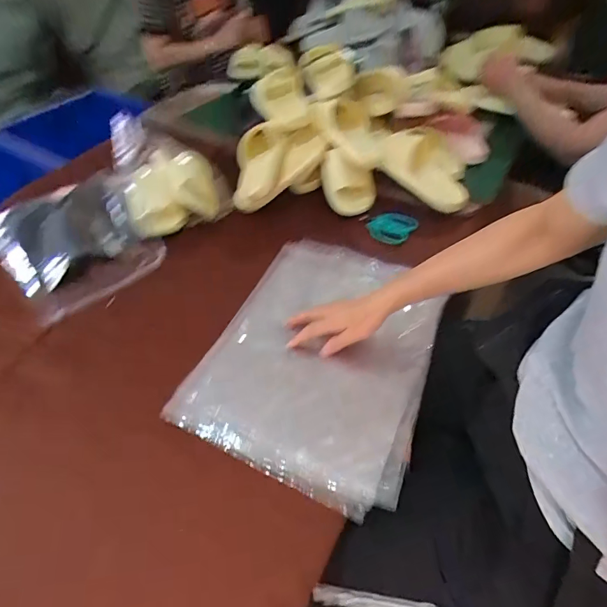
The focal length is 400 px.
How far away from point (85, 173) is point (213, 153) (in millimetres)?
383

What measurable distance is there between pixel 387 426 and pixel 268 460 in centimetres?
16.2

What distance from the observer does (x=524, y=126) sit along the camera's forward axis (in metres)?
1.037

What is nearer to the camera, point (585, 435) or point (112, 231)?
point (585, 435)

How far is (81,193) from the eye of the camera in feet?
2.724

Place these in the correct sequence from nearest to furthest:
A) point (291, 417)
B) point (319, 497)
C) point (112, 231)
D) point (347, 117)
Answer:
point (319, 497)
point (291, 417)
point (112, 231)
point (347, 117)

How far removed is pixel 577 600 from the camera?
0.368 m

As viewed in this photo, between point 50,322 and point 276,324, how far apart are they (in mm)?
377

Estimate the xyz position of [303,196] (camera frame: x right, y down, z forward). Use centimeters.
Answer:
(-0.1, -24.1, 90.7)

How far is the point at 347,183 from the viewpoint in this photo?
2.788 feet

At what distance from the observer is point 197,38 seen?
5.053 feet

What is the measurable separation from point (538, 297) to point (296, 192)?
558 millimetres

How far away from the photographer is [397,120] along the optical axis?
94.4 centimetres

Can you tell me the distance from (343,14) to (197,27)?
53.3cm

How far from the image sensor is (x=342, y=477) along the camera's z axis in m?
0.492

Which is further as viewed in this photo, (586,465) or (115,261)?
(115,261)

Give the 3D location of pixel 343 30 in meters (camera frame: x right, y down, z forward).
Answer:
(0.143, -0.980, 1.442)

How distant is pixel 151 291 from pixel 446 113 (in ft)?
2.779

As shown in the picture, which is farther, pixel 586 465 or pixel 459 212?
pixel 459 212

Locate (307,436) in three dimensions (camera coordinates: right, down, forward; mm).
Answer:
(5, 176, 532)

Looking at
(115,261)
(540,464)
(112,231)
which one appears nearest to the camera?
(540,464)

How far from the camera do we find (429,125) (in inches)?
39.14

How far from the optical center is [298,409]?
56.8cm
